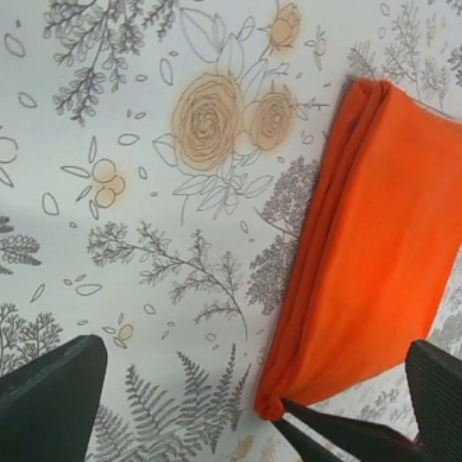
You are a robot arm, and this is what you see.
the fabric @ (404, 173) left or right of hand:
right
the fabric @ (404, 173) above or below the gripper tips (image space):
above
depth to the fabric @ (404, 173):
330 millimeters
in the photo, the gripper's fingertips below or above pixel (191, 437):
above
